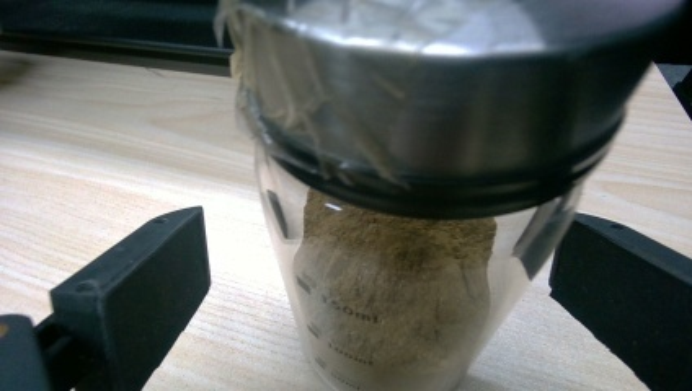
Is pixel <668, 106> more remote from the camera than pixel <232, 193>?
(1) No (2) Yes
(2) Yes
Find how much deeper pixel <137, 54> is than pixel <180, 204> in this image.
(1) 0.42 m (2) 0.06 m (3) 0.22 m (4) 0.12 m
(4) 0.12 m
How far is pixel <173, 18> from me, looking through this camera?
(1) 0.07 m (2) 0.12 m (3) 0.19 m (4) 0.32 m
(4) 0.32 m
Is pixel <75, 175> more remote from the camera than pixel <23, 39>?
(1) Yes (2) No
(2) No
